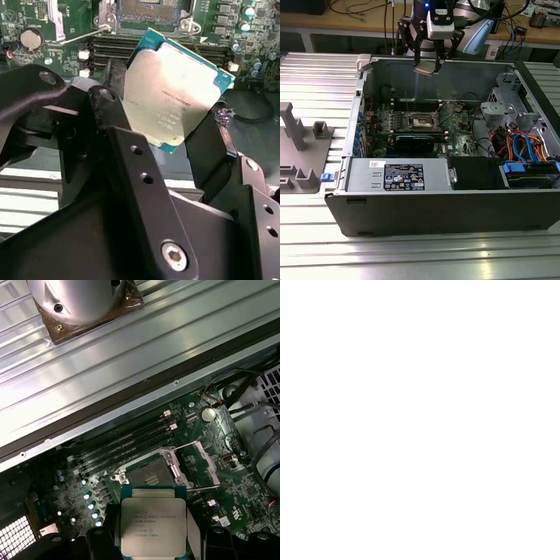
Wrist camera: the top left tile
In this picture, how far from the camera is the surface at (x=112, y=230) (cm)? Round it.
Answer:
Estimated at 7 cm.
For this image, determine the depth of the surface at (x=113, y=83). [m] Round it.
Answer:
Its depth is about 0.12 m.
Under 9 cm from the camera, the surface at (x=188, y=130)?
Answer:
No.
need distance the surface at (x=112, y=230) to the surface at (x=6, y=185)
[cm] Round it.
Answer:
Roughly 18 cm.
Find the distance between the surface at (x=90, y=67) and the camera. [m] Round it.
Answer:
The surface at (x=90, y=67) sits about 0.32 m away.
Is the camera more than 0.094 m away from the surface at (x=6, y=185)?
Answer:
Yes.
